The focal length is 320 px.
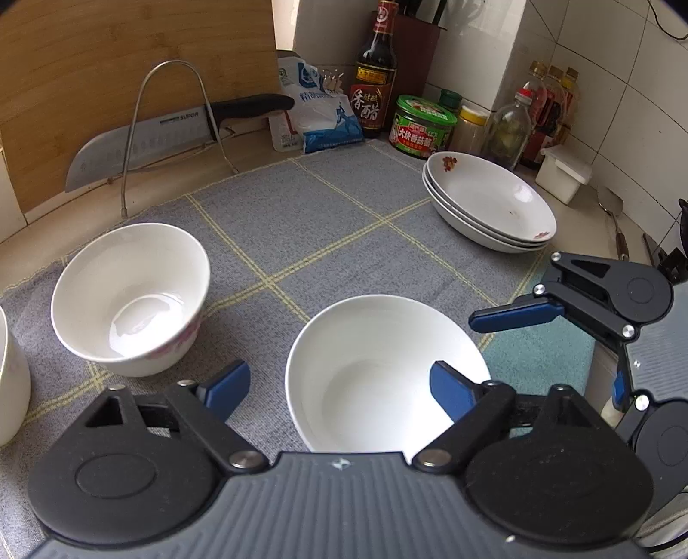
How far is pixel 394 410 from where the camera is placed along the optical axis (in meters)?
0.18

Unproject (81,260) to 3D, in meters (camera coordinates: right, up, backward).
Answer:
(-0.185, 0.020, -0.173)

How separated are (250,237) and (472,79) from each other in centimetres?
51.1

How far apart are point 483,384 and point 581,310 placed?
0.09 m

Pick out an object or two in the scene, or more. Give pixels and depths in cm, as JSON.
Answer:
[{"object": "green-lidded jar", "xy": [424, 127], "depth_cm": 45.0}, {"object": "wooden cutting board", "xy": [129, 65], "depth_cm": 21.8}, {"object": "white bowl", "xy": [379, 366], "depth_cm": 19.3}, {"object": "grey checked mat", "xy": [301, 224], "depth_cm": 31.8}, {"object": "salt bag", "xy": [318, 112], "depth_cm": 41.6}, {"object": "vinegar bottle", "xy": [374, 73], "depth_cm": 42.4}]

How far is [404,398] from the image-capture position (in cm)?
18.8

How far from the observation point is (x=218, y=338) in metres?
0.22

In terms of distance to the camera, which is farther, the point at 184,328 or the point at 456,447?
the point at 184,328

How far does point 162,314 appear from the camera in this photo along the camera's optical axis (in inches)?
8.22

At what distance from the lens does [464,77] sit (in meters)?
0.48

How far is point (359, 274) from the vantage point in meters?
0.28

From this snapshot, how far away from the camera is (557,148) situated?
56.1 cm

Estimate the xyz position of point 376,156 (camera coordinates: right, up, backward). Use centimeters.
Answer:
(5.5, 20.2, -46.1)

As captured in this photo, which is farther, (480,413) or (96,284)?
(96,284)

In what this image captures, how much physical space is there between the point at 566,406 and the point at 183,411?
4.55 inches

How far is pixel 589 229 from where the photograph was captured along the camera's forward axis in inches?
19.00

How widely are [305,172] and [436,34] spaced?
1.276ft

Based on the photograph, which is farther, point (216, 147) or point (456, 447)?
point (216, 147)
